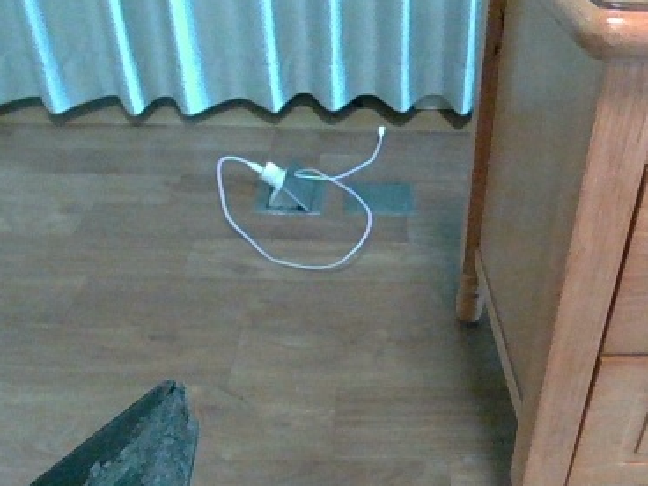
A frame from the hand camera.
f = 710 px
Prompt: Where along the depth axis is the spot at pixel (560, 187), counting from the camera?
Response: It's about 460 millimetres away.

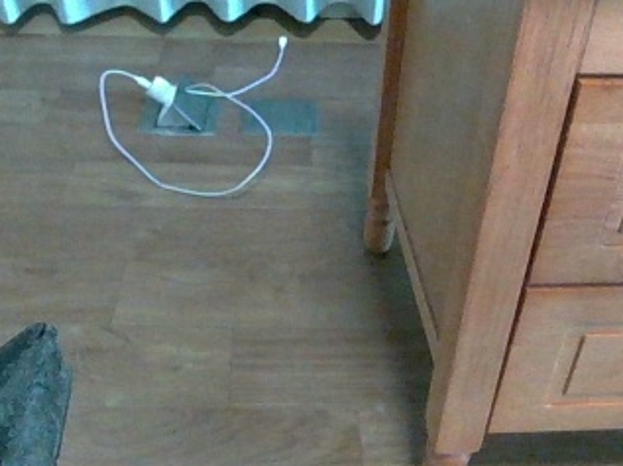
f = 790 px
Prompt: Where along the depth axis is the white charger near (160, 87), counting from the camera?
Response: It's about 1224 millimetres away.

